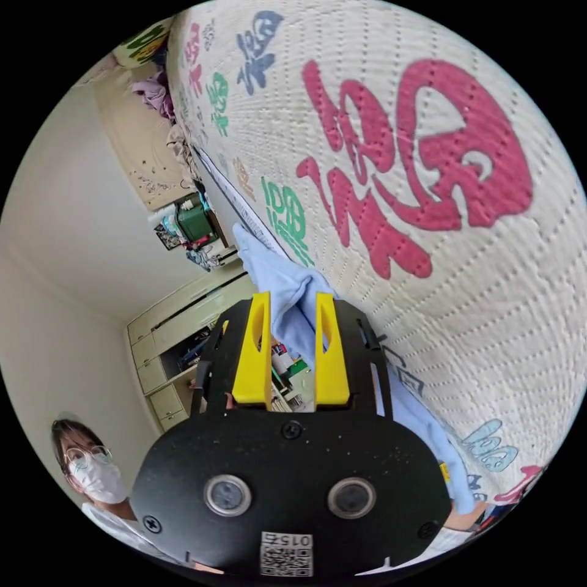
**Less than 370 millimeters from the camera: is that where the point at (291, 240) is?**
Yep.

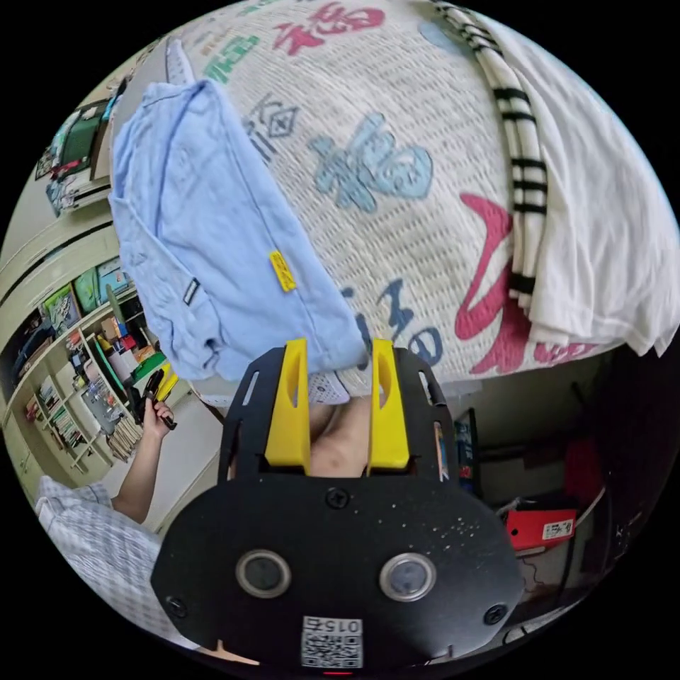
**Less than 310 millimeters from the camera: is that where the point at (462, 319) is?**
Yep.

